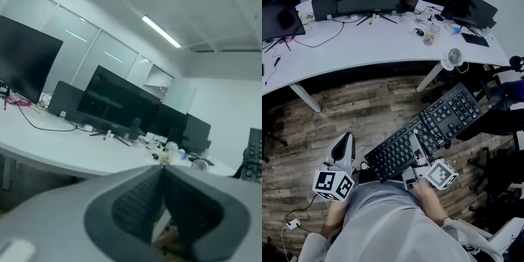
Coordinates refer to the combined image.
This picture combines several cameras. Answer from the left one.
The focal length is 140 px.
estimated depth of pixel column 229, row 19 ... 1813 mm
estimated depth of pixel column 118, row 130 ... 1242 mm
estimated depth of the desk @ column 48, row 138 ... 699 mm
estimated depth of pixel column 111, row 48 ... 3119 mm
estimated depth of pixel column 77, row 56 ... 2922 mm
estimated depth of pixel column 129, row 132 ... 1296 mm
